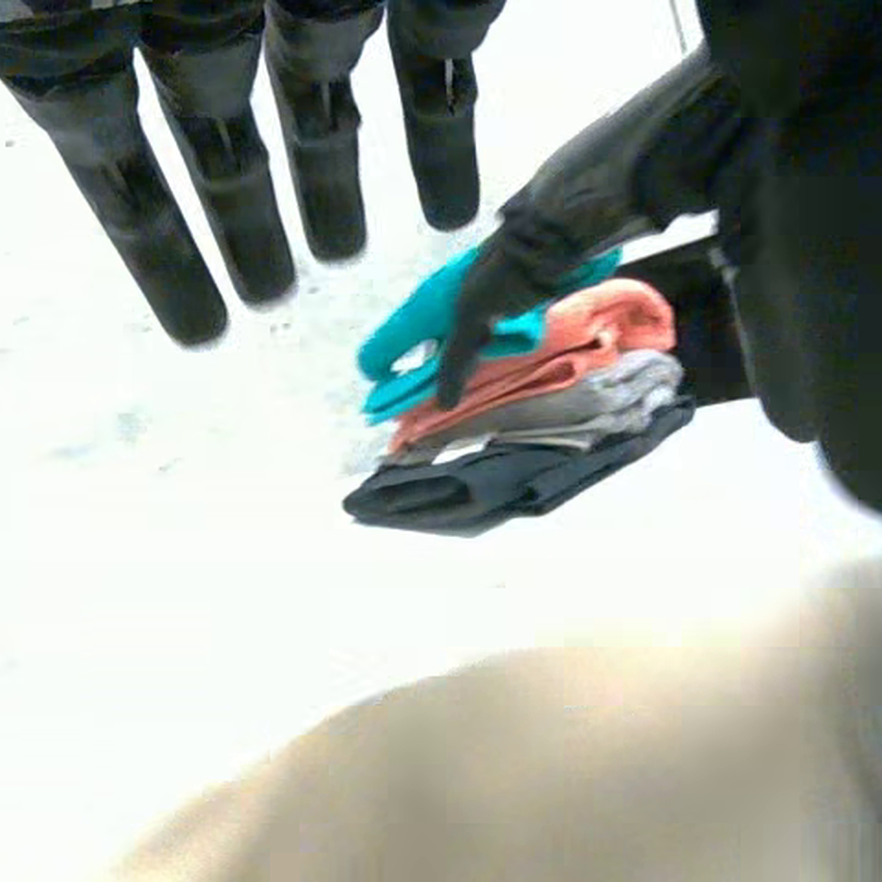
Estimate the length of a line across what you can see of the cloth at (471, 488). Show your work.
Real span ~ 26.7 cm
Endpoints: (353, 516), (658, 445)
Span in pixels = sqrt((658 - 353)**2 + (516 - 445)**2) = 313 px
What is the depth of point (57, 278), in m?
0.69
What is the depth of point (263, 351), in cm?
86.7
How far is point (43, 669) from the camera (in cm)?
59.0
